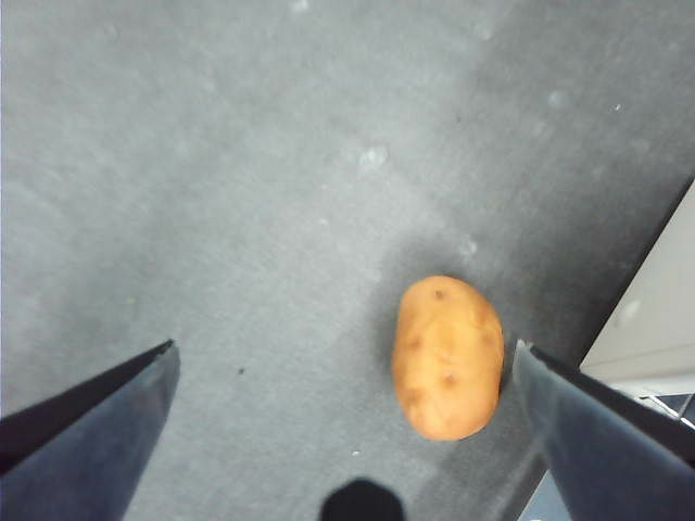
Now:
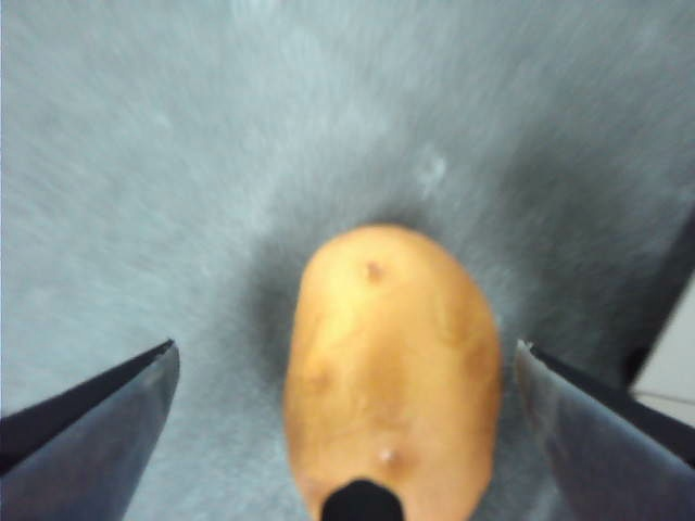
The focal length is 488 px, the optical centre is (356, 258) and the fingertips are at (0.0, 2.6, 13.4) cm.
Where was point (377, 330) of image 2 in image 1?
[441, 320]
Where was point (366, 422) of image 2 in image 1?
[436, 360]
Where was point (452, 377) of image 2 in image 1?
[477, 342]
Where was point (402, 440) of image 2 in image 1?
[453, 369]
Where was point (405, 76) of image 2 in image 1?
[453, 198]
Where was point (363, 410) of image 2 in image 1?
[435, 355]
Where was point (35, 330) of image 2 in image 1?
[260, 328]
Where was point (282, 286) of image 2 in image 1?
[385, 310]
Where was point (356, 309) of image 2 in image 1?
[431, 311]
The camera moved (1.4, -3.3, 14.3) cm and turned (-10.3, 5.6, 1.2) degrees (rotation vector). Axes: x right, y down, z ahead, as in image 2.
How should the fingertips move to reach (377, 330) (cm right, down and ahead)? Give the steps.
In image 1: (441, 320)
Lens distortion: small
With the camera's turn undone = (441, 320) rotated by (10.3, -5.6, -1.2) degrees = (392, 230)
Parallax in y = 230 - 330 = -100 px
Pixels from centre = 230 - 258 = -28 px
Depth = (focal length * move down - pixels from centre * move ahead) / parallax = (488 * (-3.3) - (-28) * 14.3) / (-100) = (-1610.4 - (-400.4)) / (-100) = -1210 / (-100) = 12.1 cm
Right of the camera = (x - centre x) * depth / focal length = (377 - 356) * 12.1 / 488 = 0.5 cm
Down from the camera = (y - centre y) * depth / focal length = (330 - 258) * 12.1 / 488 = 1.8 cm
From the fingertips = (right, down, depth) - fingertips = (0.5, 1.8, 12.1) - (0.0, 2.6, 13.4) = (0.5, -0.8, -1.3) cm
Between the fingers? maybe
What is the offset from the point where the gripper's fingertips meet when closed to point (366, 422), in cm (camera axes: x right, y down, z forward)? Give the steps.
In image 1: (436, 360)
Lens distortion: small
With the camera's turn undone = (436, 360) rotated by (10.3, -5.6, -1.2) degrees = (388, 269)
Parallax in y = 269 - 422 = -153 px
Pixels from centre = 269 - 258 = 11 px
Depth = (focal length * move down - pixels from centre * move ahead) / parallax = (488 * (-3.3) - 11 * 14.3) / (-153) = (-1610.4 - 157.3) / (-153) = -1767.7 / (-153) = 11.6 cm
Right of the camera = (x - centre x) * depth / focal length = (366 - 356) * 11.6 / 488 = 0.2 cm
Down from the camera = (y - centre y) * depth / focal length = (422 - 258) * 11.6 / 488 = 3.9 cm
From the fingertips = (right, down, depth) - fingertips = (0.2, 3.9, 11.6) - (0.0, 2.6, 13.4) = (0.2, 1.3, -1.8) cm
Between the fingers? yes
